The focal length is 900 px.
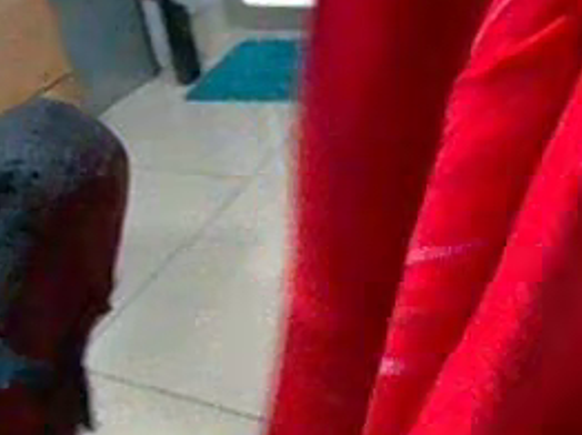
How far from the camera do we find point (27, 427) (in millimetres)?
71

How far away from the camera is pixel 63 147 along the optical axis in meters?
0.085

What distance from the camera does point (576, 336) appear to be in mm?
81

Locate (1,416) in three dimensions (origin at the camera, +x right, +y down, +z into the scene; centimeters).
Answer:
(-2.1, 1.4, 6.8)

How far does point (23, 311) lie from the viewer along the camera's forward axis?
0.071 meters

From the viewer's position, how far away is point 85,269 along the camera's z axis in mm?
82

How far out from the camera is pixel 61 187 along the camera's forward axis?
0.081m

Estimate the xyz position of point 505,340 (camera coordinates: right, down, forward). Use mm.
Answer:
(18, 10, 75)

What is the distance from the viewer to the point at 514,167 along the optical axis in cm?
8.5

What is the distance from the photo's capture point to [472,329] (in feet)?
0.262
